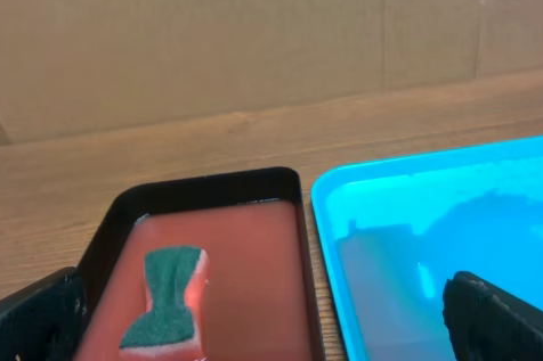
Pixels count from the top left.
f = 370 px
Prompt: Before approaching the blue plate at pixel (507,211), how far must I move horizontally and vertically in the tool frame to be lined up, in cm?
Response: Right by 21.4 centimetres, then down by 11.5 centimetres

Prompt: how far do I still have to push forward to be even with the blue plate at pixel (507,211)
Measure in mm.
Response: About 202 millimetres

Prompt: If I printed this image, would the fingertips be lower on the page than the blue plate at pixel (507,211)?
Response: Yes

